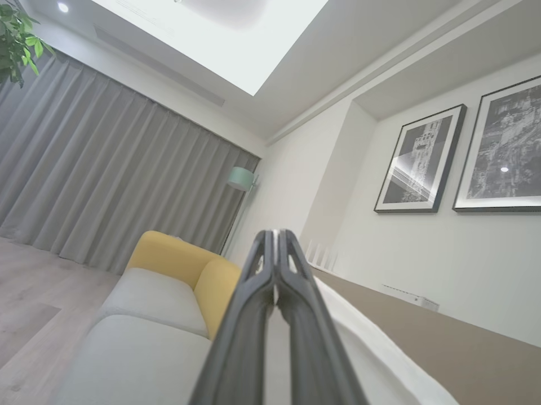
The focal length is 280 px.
**Next, the distance between the point at (248, 333) and the point at (118, 231). I need it in meters. Format: JSON**
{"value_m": 3.58}

**Now find how far the point at (19, 158) is from the curtain at (81, 169). I need it in meters. Format: JSON**
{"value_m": 0.60}

**Need depth of the point at (404, 123) from the camera. I need it in meters. Format: JSON**
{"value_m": 1.85}

**How far back from the lens is the point at (57, 117) (meters)? Format: JSON**
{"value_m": 3.02}

**Could you figure out which of the curtain at (81, 169) and the point at (248, 333) is farther away? Format: JSON**
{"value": "curtain at (81, 169)"}

**How far is the point at (470, 301) from me, looking through this camera (meters)? Format: JSON**
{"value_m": 1.00}

**What's the distance between the point at (57, 117) and the point at (404, 123) (meters)? Format: JSON**
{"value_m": 3.47}

